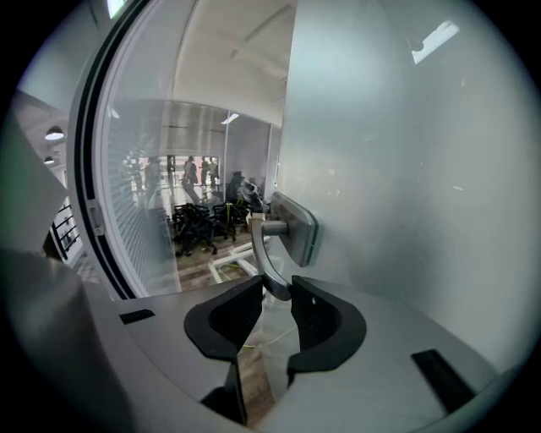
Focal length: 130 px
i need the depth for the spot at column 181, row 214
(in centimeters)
The distance from the camera to the spot at column 181, row 214 is 172.2cm.
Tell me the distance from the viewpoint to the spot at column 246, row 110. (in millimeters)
Along the camera's viewing axis, the spot at column 246, row 110 is 2214mm out.
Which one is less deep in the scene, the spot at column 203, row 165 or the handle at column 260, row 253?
Of the spot at column 203, row 165 and the handle at column 260, row 253, the one in front from the camera's view is the handle at column 260, row 253.
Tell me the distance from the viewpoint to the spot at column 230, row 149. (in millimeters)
The spot at column 230, row 149 has a depth from the camera of 2367mm.
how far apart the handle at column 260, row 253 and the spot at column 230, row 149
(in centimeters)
The vector from the handle at column 260, row 253 to the spot at column 230, row 149 has a length of 276.2cm.
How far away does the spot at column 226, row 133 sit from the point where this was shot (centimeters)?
Looking through the camera, the spot at column 226, row 133 is about 221.0cm away.
